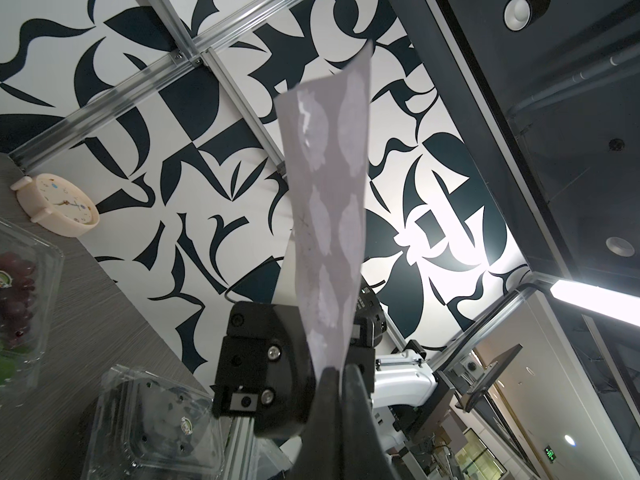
Q1. Is the spot at (233, 316) less than 0.092 m from the camera? Return a boolean.
A1. false

Q2. Tell me whether the spot at (223, 152) is closer to the camera than the avocado box at (153, 425). Return a boolean.
A2. false

Q3. Checking: how far is the spot at (257, 170) from my camera right now?
A3. Around 0.702 m.

Q4. Tell me the distance between the camera and the spot at (498, 309).
A4. 0.804 m from the camera.

